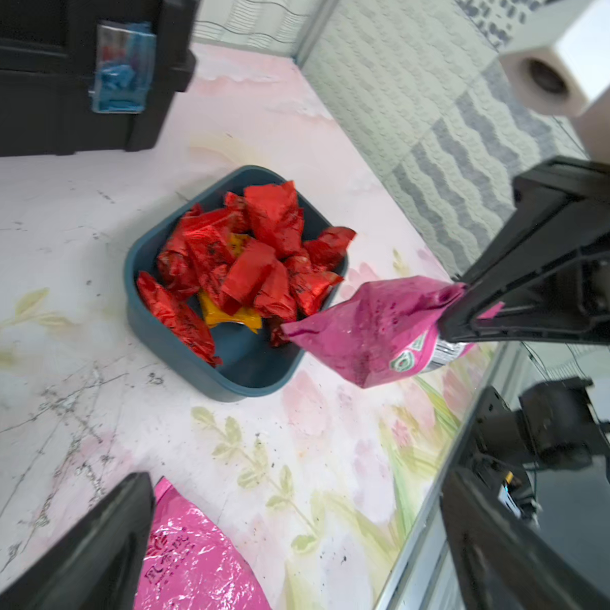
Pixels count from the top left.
(1) Measure the sideways offset of the yellow tea bag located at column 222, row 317 from the jaws. (in centimetres) Reply in plain English.
Solution: To be in line with the yellow tea bag, the fingertips should slide 7.1 centimetres to the left.
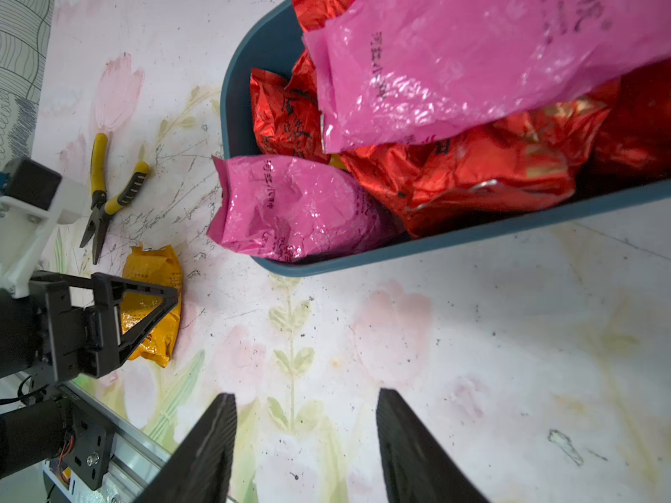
(2) Measure the sideways offset of the shallow teal-blue plastic storage box located at column 471, row 237 from the jaws. (in centimetres) Reply in plain English.
Solution: To be in line with the shallow teal-blue plastic storage box located at column 471, row 237, the fingertips should slide 7.3 centimetres to the right.
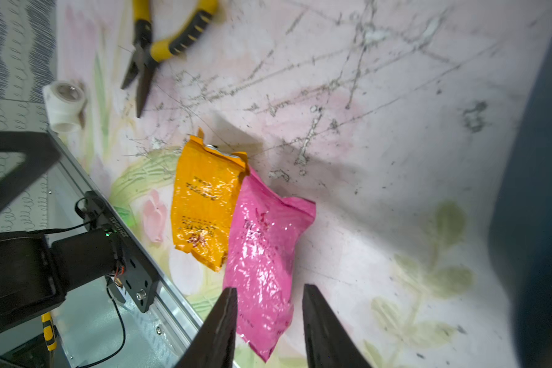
(3) Measure the sideways offset of the white fitting from the jaws. (in centimetres) Reply in plain English.
Solution: To be in line with the white fitting, the fingertips should slide 29.0 centimetres to the left.
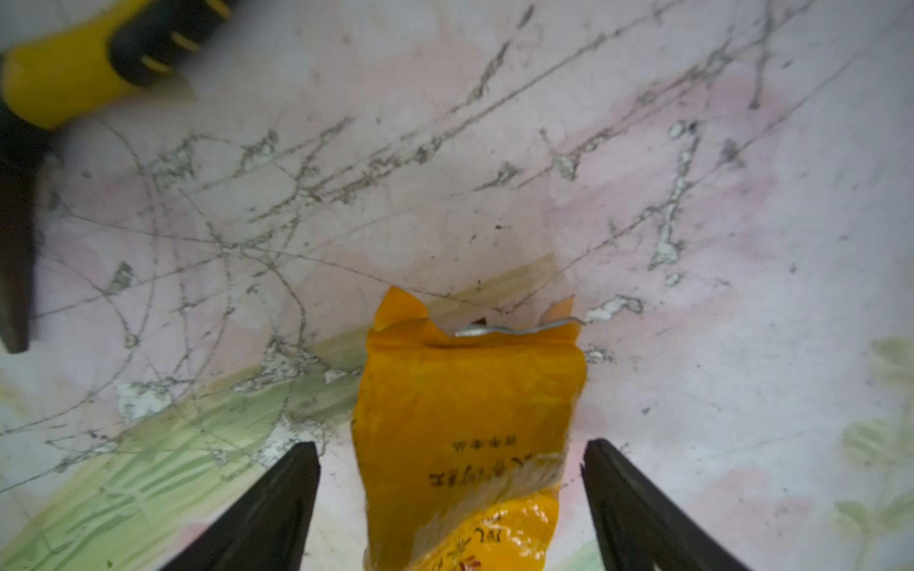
(4) Measure the sideways offset of the long orange-yellow foil tea bag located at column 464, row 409 from the jaws. (in centimetres) Reply in plain English.
Solution: To be in line with the long orange-yellow foil tea bag, the fingertips should slide 0.3 centimetres to the right.
